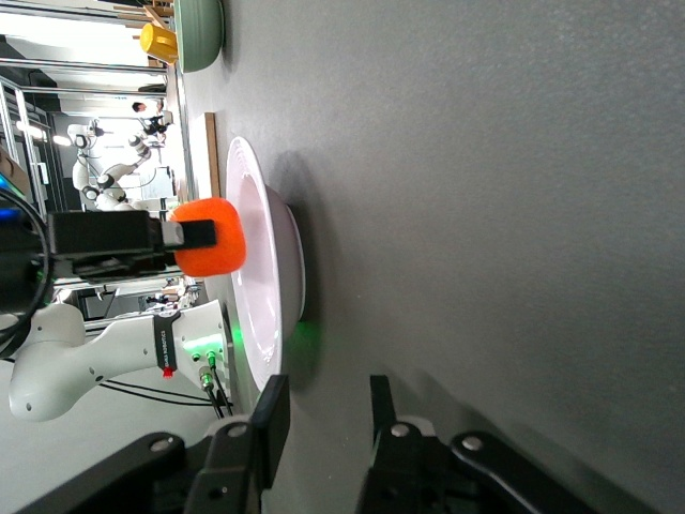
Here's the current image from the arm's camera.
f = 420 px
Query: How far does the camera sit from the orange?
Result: Roughly 14.0 inches.
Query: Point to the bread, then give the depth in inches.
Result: I can't tell, because I don't see any bread.
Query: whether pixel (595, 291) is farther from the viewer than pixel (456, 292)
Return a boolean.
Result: false
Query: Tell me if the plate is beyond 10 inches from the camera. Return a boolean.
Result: true
